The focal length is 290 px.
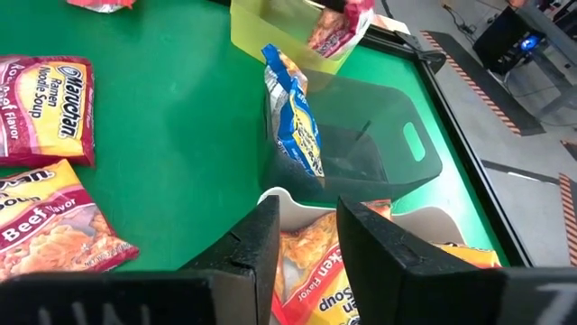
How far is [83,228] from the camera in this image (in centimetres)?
22.4

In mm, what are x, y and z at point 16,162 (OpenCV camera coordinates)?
(-229, 1, 248)

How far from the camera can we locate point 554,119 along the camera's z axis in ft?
9.042

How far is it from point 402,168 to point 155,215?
0.285 meters

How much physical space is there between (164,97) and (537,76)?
3804 millimetres

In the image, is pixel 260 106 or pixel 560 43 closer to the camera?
pixel 260 106

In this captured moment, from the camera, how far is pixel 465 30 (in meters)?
3.422

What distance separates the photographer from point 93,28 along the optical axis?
0.390 meters

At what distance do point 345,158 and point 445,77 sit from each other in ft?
8.763

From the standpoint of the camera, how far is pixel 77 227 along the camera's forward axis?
0.726 ft

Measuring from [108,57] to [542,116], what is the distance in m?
3.478

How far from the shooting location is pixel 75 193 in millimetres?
239

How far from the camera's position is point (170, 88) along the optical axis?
37.1cm

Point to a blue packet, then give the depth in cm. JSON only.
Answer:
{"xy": [293, 117], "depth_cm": 25.3}

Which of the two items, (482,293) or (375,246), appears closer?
(482,293)

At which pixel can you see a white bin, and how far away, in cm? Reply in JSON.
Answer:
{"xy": [294, 214], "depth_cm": 26.2}

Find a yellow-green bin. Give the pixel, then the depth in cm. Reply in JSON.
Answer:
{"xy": [270, 26], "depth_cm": 40.8}

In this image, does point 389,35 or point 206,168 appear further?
point 389,35

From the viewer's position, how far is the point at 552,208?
6.300ft

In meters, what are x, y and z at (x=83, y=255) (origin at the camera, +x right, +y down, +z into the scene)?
(-0.150, 0.069, 0.215)
